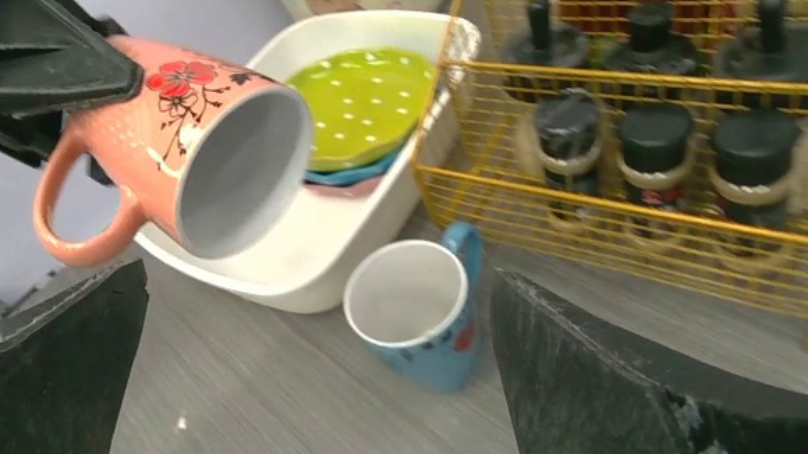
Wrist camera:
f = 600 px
Is the mug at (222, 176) close enough for the gripper's fingertips, given they can travel 5.6 centimetres at most? Return JSON. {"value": false}
If the dark bottle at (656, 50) were picked up and set down at the mug, which way would it have moved across the image: left or right? Return JSON. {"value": "left"}
From the mug, is the dark bottle down or up in the frame? Return JSON. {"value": "up"}
